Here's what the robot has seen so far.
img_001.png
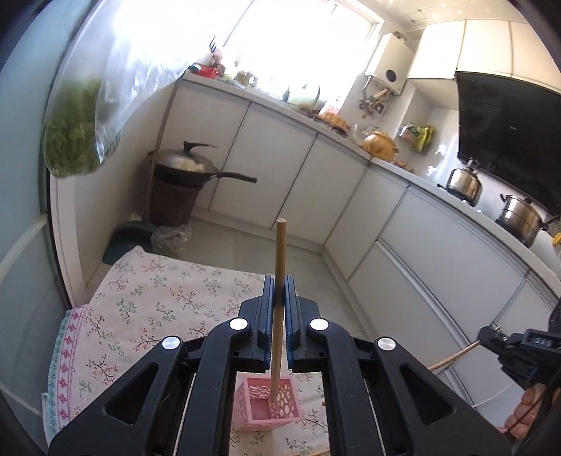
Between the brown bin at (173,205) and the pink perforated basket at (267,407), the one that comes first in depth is the pink perforated basket.
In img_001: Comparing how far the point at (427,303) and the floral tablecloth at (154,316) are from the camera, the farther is the point at (427,303).
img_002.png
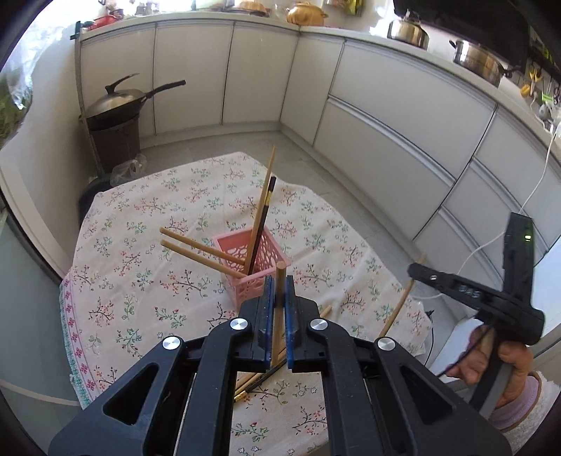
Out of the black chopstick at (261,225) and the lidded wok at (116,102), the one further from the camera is the lidded wok.
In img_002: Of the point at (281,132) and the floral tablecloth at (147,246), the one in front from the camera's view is the floral tablecloth at (147,246).
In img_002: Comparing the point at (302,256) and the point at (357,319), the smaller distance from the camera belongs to the point at (357,319).
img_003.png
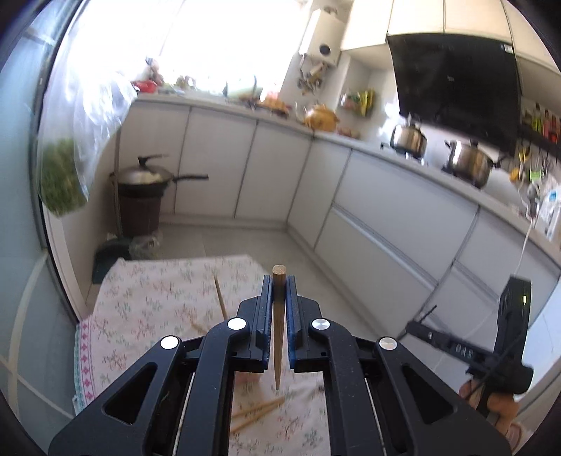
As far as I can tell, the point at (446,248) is 0.610m from the camera.
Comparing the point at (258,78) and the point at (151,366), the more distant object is the point at (258,78).
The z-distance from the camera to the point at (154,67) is 1.057m.
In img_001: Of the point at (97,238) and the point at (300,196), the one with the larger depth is the point at (300,196).
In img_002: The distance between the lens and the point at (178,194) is 0.440m.
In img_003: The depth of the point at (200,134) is 1.058m.
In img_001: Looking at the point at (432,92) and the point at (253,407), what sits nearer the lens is the point at (253,407).
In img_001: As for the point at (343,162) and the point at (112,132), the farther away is the point at (343,162).
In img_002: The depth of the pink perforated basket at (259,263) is 0.318m.
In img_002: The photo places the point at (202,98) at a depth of 0.973m.
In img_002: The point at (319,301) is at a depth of 0.345m.
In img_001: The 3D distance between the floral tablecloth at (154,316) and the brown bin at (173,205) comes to 0.632m.
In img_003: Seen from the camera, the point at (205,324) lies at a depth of 0.444m.
